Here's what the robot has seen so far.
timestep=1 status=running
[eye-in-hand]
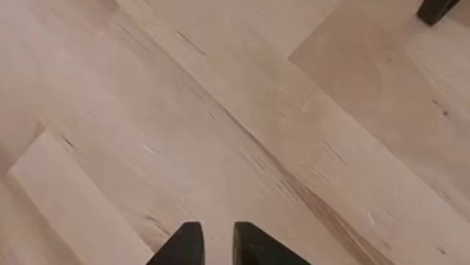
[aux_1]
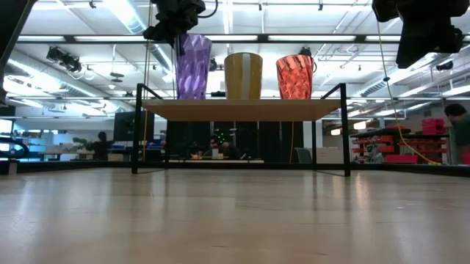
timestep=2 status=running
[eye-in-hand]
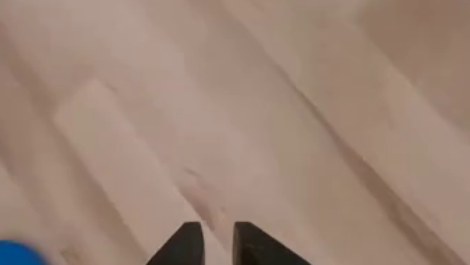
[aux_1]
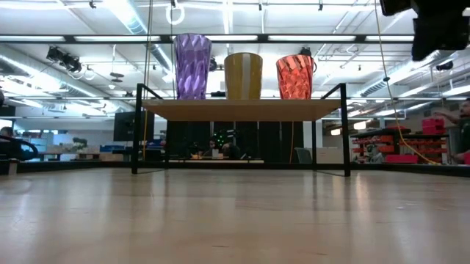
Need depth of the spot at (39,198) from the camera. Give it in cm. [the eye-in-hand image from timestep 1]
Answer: The depth is 28.8 cm.
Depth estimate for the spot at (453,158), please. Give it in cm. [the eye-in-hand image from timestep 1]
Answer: I'd estimate 25.5 cm.
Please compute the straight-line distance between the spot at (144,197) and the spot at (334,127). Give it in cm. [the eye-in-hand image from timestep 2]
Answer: That's roughly 12.3 cm.
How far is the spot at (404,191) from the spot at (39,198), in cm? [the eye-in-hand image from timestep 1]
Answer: Approximately 22.6 cm.
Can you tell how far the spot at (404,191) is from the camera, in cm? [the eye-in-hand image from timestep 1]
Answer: Somewhere near 25.6 cm.
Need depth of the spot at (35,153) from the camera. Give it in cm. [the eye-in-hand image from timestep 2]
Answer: About 29.9 cm.
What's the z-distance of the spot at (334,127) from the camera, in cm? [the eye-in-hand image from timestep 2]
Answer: Roughly 26.5 cm from the viewpoint.
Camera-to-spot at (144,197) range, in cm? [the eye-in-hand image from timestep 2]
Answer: It's roughly 28.1 cm from the lens.
